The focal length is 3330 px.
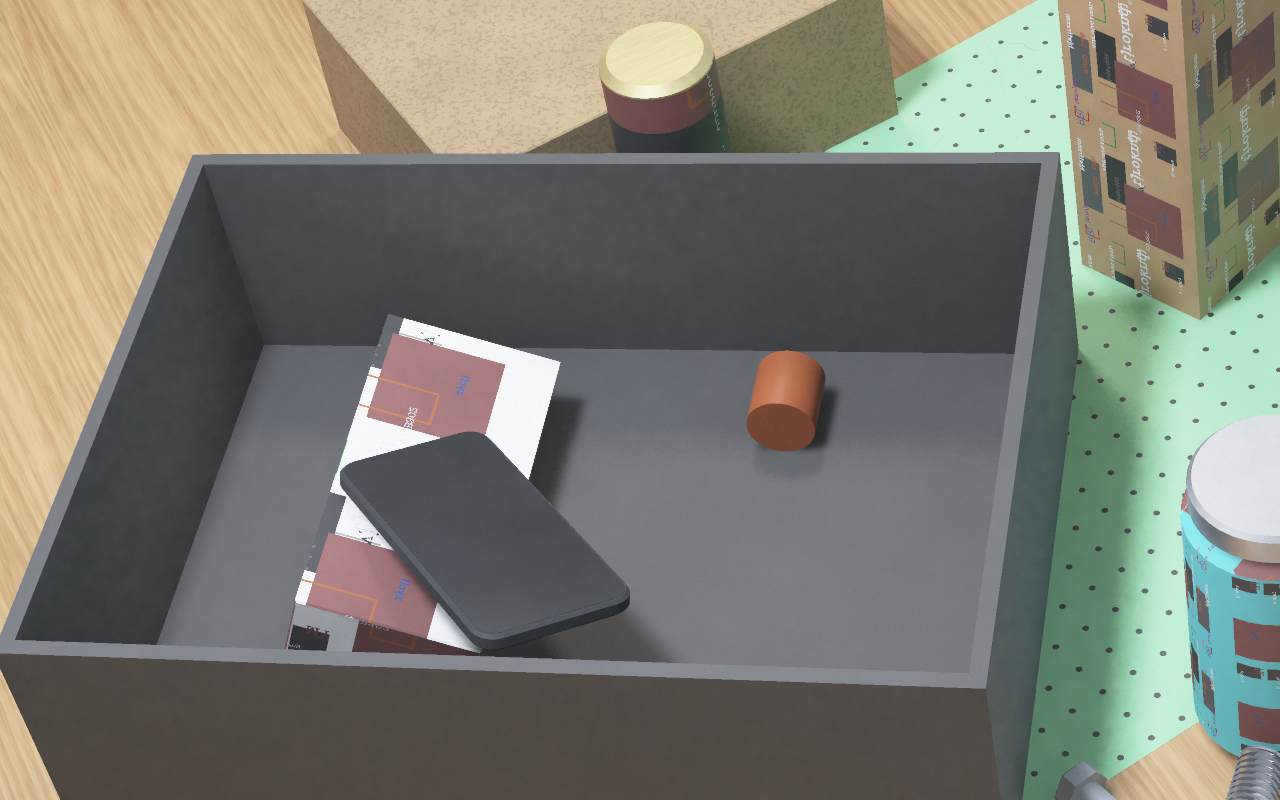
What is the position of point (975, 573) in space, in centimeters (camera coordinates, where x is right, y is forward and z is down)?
(14.5, 143.8, 7.5)

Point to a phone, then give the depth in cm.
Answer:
(484, 540), 139.9 cm

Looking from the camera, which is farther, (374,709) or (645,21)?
(645,21)

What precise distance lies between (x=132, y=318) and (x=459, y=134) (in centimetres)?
19.5

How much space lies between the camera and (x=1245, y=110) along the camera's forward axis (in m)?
1.476

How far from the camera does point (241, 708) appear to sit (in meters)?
1.334

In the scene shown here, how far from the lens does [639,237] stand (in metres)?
1.517

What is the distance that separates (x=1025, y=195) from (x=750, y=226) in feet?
0.416

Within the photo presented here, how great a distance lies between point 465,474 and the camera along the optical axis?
1442 millimetres

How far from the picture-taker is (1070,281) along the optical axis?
4.895ft

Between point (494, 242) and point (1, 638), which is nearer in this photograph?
point (1, 638)

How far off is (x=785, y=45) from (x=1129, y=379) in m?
0.238

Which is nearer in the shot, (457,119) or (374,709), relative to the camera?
(374,709)

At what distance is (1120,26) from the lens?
143.4cm

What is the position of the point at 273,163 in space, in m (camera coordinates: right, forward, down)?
(-0.168, 1.525, -0.108)

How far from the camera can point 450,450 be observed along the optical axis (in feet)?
4.786

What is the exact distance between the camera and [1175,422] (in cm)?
148.6

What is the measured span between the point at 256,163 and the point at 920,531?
1.142 ft
